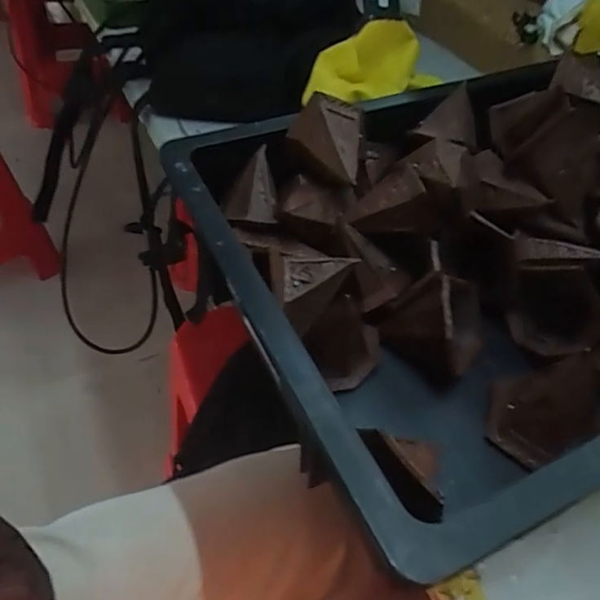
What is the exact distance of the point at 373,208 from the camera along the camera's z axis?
0.36 m

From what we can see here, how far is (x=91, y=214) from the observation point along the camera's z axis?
5.028ft

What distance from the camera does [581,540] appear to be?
29.0 cm

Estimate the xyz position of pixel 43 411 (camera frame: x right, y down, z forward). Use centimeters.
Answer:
(-56.3, 24.4, 114.9)

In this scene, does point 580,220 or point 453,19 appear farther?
point 453,19

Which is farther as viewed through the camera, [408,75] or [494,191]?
[408,75]

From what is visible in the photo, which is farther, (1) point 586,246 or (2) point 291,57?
(2) point 291,57

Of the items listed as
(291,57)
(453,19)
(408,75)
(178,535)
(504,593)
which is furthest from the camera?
(453,19)

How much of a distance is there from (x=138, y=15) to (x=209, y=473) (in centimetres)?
60.8

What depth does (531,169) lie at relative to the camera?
36.7cm

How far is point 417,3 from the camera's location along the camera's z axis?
74.5 cm

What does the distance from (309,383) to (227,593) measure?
0.742 ft

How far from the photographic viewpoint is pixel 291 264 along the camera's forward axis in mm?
307

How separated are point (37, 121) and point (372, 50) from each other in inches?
63.48

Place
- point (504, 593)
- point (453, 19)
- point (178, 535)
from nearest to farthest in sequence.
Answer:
1. point (504, 593)
2. point (178, 535)
3. point (453, 19)

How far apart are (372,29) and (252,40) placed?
13.1 centimetres

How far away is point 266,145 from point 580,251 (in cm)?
23.2

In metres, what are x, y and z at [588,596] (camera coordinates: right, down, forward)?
(0.149, 0.154, 0.271)

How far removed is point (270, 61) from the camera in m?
0.58

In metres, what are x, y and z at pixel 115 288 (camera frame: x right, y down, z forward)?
(-0.481, -0.031, 1.363)

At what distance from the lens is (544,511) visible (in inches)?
8.12

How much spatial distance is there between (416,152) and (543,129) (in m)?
0.09

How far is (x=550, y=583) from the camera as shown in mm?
274
